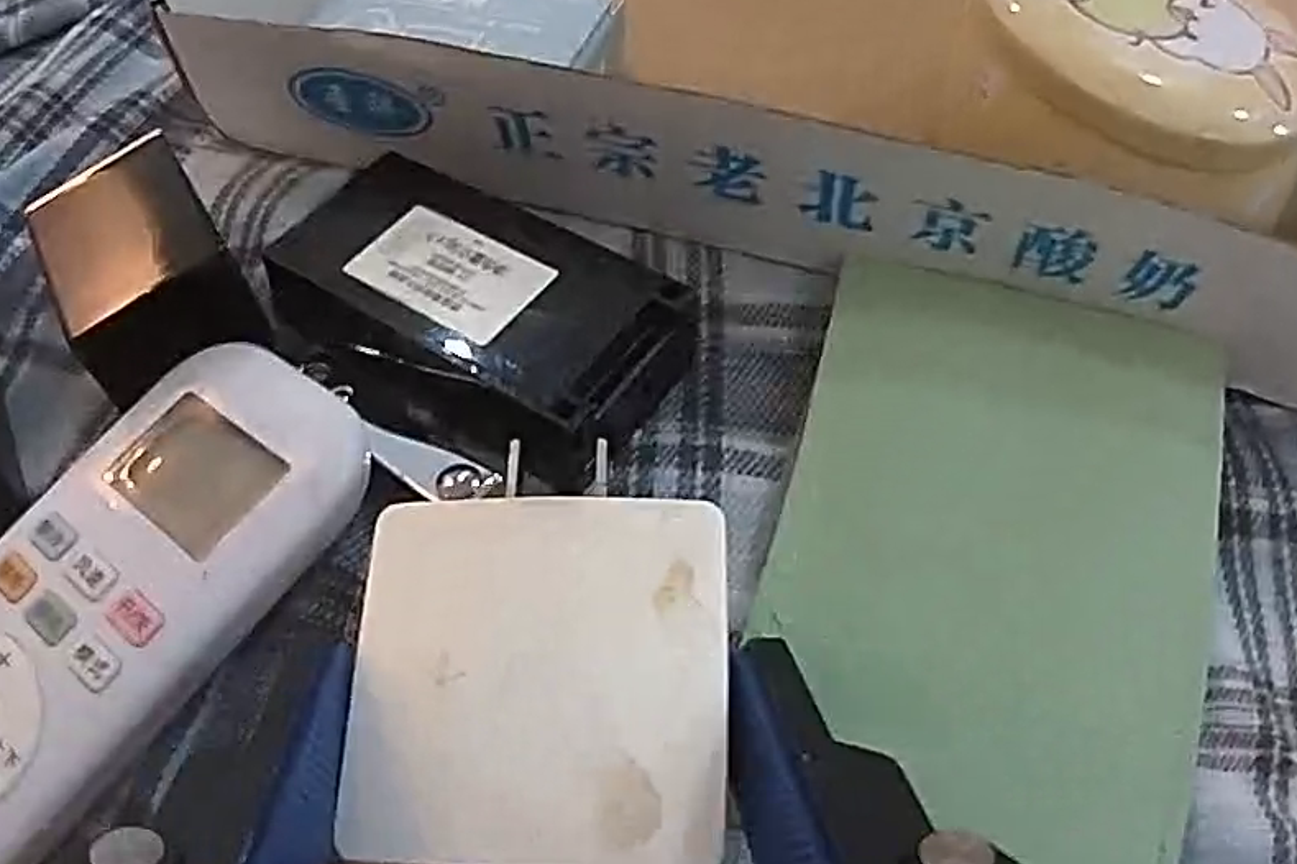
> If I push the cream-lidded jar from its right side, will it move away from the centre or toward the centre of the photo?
Toward the centre
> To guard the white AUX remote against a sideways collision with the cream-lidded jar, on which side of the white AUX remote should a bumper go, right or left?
Right
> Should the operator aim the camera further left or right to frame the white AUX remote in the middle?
Left
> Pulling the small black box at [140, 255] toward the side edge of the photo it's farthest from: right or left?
Right
